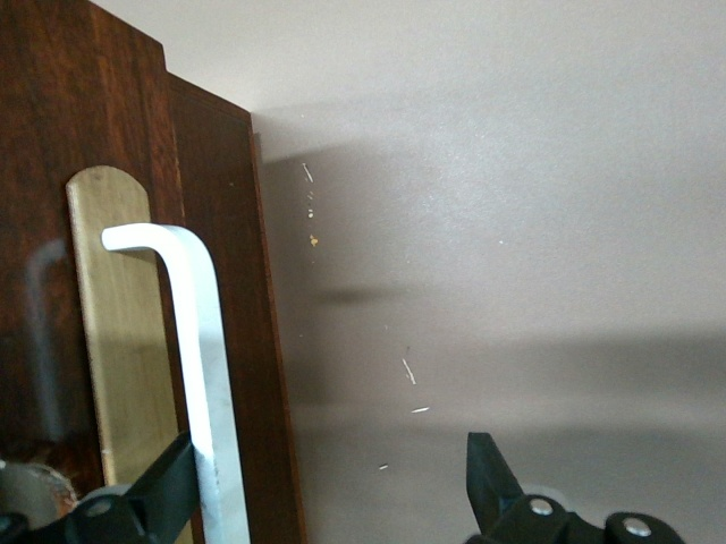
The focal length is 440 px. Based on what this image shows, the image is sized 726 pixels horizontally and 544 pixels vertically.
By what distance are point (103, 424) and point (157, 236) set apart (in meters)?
0.062

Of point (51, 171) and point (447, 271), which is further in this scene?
point (447, 271)

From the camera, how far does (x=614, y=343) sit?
0.227 metres

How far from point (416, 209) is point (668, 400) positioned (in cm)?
16.5

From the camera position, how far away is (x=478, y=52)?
24.1cm

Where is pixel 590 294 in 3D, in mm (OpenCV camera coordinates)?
(117, 9, 229)

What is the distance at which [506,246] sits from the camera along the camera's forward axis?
242 millimetres

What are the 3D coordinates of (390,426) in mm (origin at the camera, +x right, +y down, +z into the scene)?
(15, 93, 273)

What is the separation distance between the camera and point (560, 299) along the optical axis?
9.24 inches

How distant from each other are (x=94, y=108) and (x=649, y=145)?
0.243 metres

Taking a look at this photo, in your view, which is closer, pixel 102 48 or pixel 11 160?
pixel 11 160

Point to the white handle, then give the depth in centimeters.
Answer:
(194,364), 13.0 centimeters

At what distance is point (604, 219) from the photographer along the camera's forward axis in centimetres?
22.5

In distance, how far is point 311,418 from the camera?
0.291m

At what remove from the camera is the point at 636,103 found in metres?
0.216

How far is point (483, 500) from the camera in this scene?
0.126m

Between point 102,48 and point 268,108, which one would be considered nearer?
point 102,48

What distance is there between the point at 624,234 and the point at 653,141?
0.047 m
